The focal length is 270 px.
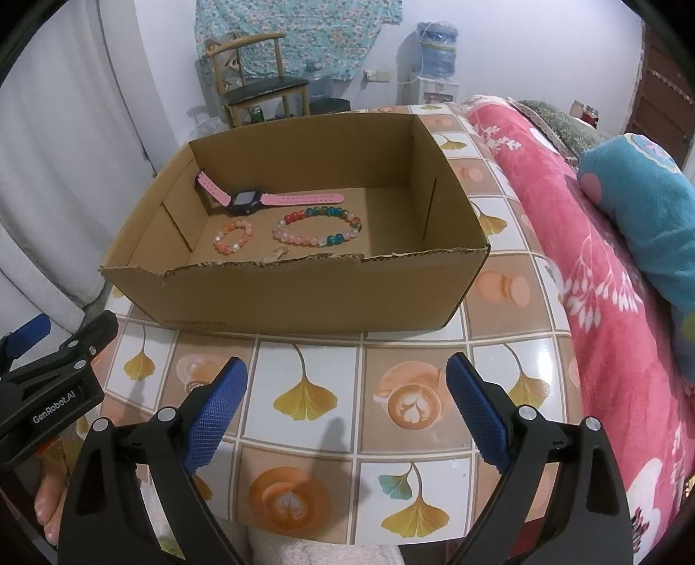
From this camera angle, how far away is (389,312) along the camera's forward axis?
0.203 metres

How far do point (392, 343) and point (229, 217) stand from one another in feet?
0.892

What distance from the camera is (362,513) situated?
0.495ft

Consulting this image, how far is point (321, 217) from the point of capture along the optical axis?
0.322 metres

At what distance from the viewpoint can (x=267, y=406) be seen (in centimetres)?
20.5

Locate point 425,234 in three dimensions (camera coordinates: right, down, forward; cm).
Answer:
(9.1, -5.9, 28.4)

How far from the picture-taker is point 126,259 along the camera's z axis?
187 mm

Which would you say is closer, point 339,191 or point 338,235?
point 338,235

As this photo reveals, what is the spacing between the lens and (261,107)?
1461mm

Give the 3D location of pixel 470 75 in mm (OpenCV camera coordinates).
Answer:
(850, -1420, 1218)

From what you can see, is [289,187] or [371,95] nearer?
[289,187]

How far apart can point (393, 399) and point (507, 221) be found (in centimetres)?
25.4

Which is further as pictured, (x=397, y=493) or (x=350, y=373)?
(x=350, y=373)

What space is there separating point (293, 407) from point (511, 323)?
0.215 meters

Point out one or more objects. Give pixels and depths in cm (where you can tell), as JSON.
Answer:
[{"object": "small orange bead bracelet", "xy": [233, 236]}, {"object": "open cardboard box", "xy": [304, 295], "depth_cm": 18.0}, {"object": "pink-strapped watch", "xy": [247, 201], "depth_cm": 33.1}, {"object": "table", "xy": [312, 400], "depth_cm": 20.7}, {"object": "small silver charm", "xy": [280, 251], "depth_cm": 29.4}, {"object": "pink blanket", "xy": [608, 304]}]

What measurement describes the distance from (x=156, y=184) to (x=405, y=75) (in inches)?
72.75

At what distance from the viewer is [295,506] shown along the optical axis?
6.10 inches

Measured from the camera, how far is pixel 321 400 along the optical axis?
0.207 metres
